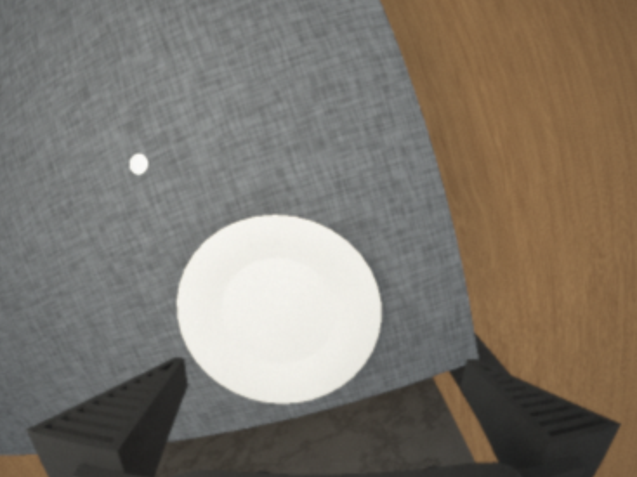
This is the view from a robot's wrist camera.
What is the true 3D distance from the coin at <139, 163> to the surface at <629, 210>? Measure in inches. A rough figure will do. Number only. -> 64
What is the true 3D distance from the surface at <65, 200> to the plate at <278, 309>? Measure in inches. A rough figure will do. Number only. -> 12
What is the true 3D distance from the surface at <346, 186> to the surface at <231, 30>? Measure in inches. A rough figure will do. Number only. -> 8
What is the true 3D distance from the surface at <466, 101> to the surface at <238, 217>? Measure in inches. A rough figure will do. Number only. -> 37
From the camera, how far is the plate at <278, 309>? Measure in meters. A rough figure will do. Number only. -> 0.42
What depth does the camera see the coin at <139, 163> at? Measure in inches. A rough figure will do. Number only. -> 15
